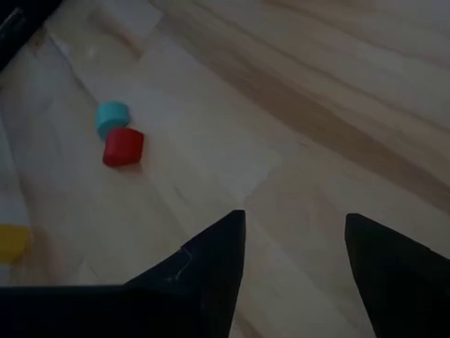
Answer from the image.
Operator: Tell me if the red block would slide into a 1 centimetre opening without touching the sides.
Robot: No.
